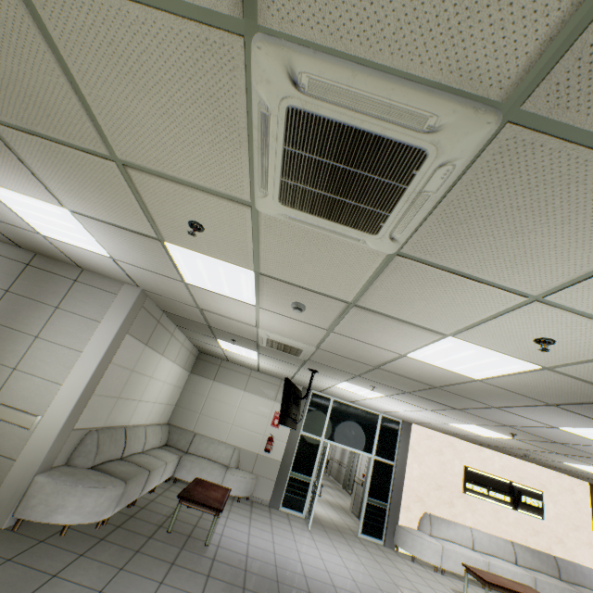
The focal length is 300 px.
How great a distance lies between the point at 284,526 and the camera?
689 centimetres

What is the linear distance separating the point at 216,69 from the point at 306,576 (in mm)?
6608

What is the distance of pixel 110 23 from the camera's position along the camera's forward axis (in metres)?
1.24

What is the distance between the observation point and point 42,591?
2.80 m

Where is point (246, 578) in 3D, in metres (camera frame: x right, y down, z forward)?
(-0.70, 3.99, 4.20)

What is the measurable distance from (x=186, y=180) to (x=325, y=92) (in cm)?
119

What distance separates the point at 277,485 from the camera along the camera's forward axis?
8297 millimetres

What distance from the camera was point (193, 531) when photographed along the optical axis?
509 centimetres

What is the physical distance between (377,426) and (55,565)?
7.99m

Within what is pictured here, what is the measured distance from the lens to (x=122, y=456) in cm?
553

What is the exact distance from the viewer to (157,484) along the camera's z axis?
6.32 metres

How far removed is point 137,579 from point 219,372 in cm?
596

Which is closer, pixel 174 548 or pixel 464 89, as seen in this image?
pixel 464 89

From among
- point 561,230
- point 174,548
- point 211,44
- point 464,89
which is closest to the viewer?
point 464,89

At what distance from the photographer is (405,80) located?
1.11 meters

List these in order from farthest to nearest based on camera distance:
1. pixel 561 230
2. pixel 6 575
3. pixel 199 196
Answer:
pixel 6 575
pixel 199 196
pixel 561 230

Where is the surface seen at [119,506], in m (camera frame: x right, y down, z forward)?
(-2.67, 3.16, 4.47)

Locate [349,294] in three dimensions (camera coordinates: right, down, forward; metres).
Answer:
(0.50, -0.02, 2.77)

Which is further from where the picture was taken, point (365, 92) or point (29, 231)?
point (29, 231)

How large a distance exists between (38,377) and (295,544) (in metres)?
5.63

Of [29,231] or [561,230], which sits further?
[29,231]

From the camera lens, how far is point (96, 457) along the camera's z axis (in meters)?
4.61

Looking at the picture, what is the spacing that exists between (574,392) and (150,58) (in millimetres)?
4650
